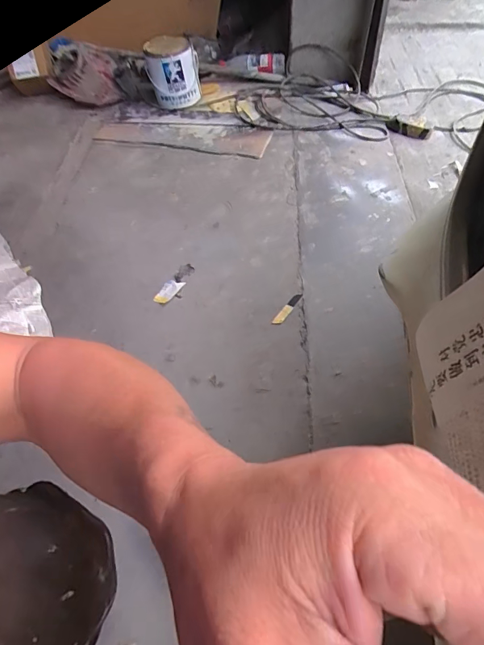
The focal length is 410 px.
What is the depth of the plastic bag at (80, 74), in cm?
128.4
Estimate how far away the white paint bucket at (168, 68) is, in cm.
120.6
